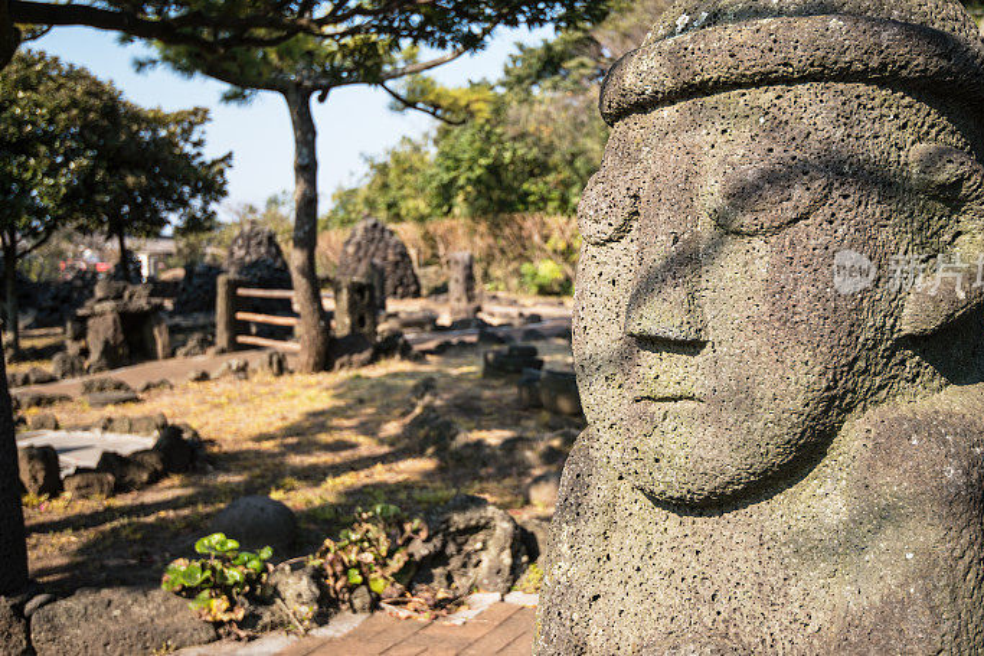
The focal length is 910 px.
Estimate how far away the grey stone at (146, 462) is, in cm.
625.0
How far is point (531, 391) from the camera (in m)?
8.492
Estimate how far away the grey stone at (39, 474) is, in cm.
580.5
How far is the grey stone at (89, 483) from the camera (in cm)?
590.2
